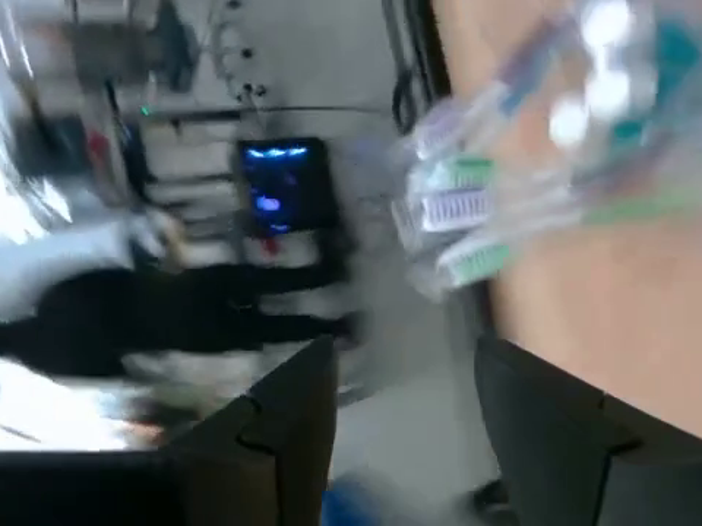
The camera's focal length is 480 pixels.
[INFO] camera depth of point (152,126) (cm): 298
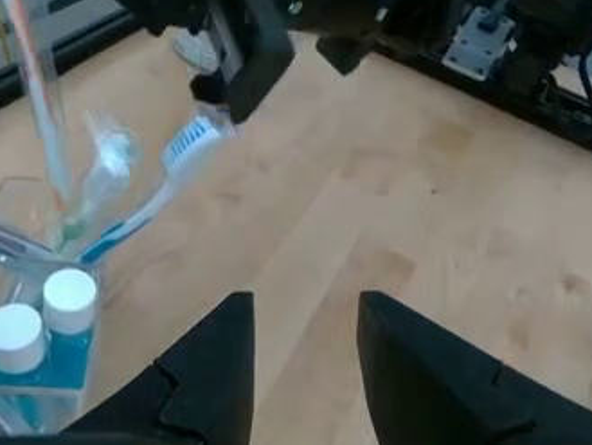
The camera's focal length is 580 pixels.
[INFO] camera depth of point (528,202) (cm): 54
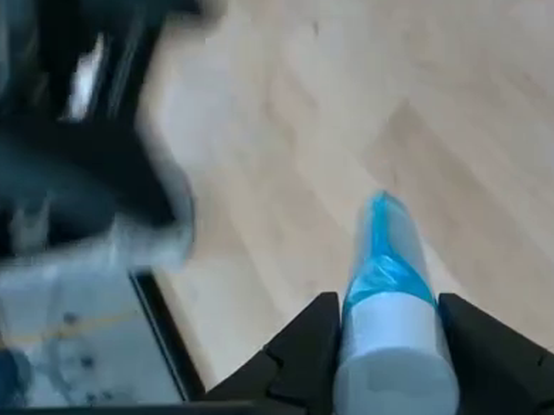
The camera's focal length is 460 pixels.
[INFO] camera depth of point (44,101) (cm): 16
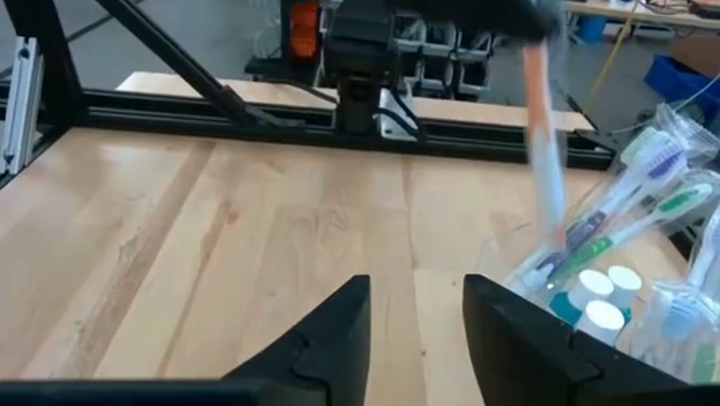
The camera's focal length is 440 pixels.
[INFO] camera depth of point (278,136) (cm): 57
